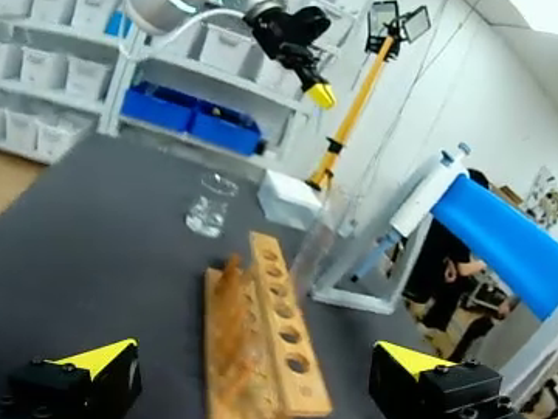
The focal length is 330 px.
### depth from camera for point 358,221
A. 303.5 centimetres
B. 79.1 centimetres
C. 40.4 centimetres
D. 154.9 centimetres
A. 303.5 centimetres

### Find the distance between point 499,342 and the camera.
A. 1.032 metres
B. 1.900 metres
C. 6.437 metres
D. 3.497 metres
A. 1.032 metres

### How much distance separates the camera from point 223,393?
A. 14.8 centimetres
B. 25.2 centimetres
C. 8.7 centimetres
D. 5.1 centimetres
B. 25.2 centimetres

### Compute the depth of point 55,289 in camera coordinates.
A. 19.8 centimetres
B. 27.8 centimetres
B. 27.8 centimetres

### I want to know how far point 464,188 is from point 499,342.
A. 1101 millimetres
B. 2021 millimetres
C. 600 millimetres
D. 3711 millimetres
A. 1101 millimetres

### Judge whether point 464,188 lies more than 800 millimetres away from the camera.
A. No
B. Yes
A. No

